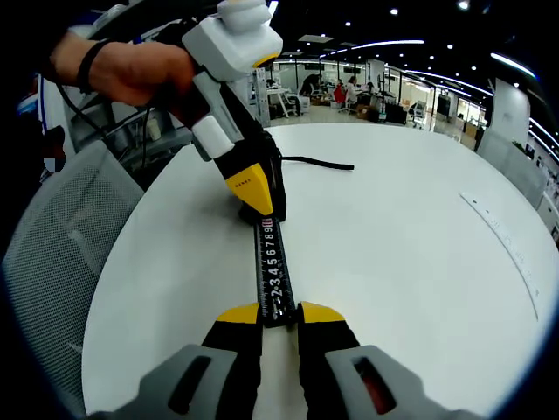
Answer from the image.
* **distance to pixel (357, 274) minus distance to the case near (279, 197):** -39 mm.
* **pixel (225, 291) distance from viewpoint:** 140 mm.
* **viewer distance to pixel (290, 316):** 108 mm.
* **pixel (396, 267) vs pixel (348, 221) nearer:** Pixel (396, 267).
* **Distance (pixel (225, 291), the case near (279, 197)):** 102 mm.
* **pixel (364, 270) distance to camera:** 145 mm.
